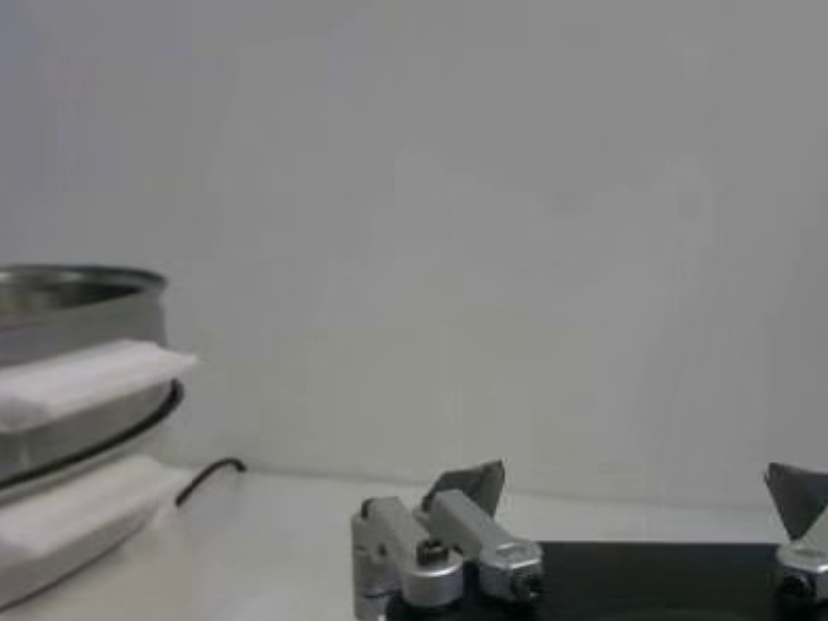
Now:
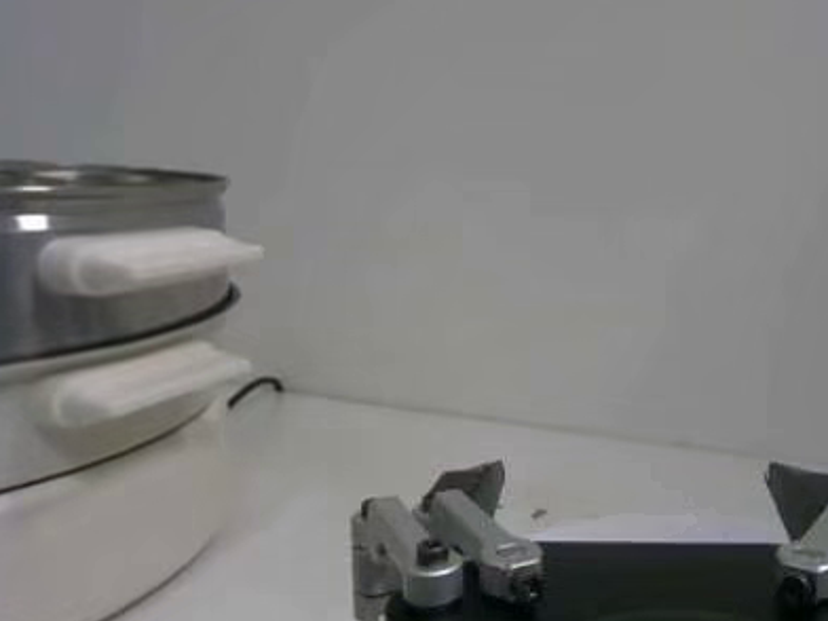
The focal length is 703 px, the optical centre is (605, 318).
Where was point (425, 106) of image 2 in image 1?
[374, 179]
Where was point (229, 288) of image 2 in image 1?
[171, 388]
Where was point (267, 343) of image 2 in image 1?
[226, 421]
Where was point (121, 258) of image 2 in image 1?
[39, 394]
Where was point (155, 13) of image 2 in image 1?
[97, 97]
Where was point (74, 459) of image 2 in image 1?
[2, 596]
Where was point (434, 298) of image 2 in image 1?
[393, 369]
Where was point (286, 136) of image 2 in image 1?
[235, 213]
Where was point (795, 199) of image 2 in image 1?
[746, 255]
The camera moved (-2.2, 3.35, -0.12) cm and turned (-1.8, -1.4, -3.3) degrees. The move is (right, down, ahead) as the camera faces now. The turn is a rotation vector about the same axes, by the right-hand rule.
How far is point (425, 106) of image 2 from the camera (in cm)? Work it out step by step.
In image 1: (374, 179)
Lens distortion: small
Without the rotation = (374, 179) rotated by (1.8, 1.4, 3.3) degrees = (400, 144)
Parallax in y = 144 - 106 = 38 px
Pixels from centre = 144 - 318 = -174 px
Depth = (focal length * move down - pixels from centre * move ahead) / parallax = (703 * 3.35 - (-174) * (-0.12)) / 38 = (2355.05 - 20.88) / 38 = 2334.17 / 38 = 61.4 cm
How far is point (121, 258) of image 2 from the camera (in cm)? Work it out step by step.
In image 1: (39, 394)
Lens distortion: small
Without the rotation = (39, 394) rotated by (1.8, 1.4, 3.3) degrees = (65, 339)
Parallax in y = 339 - 258 = 81 px
Pixels from centre = 339 - 318 = 21 px
Depth = (focal length * move down - pixels from centre * move ahead) / parallax = (703 * 3.35 - 21 * (-0.12)) / 81 = (2355.05 - (-2.52)) / 81 = 2357.57 / 81 = 29.1 cm
